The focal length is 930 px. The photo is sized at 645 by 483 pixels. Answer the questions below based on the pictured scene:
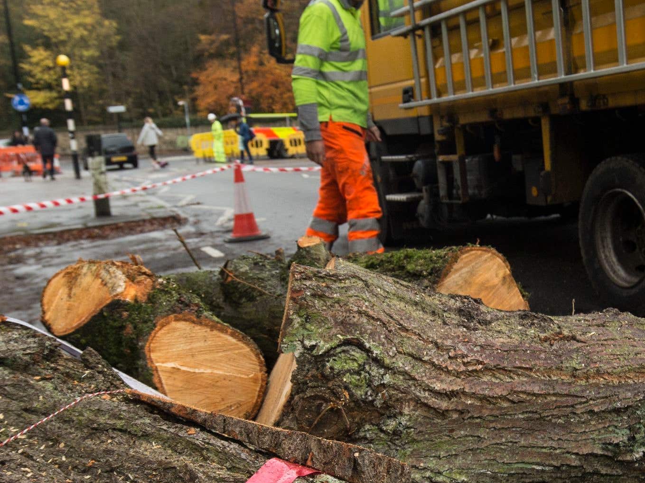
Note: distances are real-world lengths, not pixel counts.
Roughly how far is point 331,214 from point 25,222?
8.67 meters

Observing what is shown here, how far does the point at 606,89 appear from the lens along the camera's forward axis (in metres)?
4.98

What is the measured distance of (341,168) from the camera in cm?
659

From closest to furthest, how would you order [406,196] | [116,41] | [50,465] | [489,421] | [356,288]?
[50,465] → [489,421] → [356,288] → [406,196] → [116,41]

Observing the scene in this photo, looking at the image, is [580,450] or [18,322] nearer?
[580,450]

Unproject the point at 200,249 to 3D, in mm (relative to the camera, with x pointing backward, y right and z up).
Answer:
(-10072, -1259, -103)

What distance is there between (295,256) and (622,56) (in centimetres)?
205

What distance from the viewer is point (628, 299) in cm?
510

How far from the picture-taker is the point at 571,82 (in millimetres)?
5158

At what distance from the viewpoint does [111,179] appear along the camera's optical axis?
89.0 ft

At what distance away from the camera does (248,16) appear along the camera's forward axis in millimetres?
44968

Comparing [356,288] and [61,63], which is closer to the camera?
[356,288]

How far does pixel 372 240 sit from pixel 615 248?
181 centimetres

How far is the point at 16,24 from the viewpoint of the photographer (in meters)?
58.9

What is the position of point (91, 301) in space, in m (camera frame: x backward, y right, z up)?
(-3.74, -0.88, -0.24)

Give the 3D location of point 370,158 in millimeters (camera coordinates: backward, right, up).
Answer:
(-8550, 458, 747)

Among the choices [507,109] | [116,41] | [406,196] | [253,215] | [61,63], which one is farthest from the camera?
[116,41]

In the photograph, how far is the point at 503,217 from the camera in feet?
26.8

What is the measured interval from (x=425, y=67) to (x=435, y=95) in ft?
0.86

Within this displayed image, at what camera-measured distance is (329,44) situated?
259 inches

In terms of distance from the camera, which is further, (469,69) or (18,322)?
(469,69)

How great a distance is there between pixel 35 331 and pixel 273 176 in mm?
18483

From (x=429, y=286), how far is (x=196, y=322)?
108 cm
